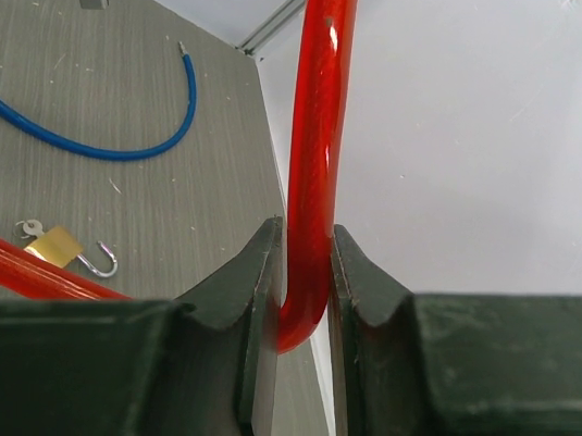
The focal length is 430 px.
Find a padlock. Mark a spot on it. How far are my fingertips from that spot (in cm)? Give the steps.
Where the fingertips would meet: pixel (305, 231), depth ≈ 14.9 cm
Padlock: pixel (58, 248), depth ≈ 44.6 cm
Ahead = object depth - fingertip depth = 44.6 - 14.9 = 29.7 cm
Right of the fingertips ≈ -26.5 cm
Down from the fingertips ≈ 5.4 cm
Straight-line distance = √(ahead² + right² + down²) = √(29.7² + (-26.5)² + 5.4²) = 40.2 cm
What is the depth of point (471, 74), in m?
0.66
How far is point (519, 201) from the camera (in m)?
0.57
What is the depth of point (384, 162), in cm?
72.0
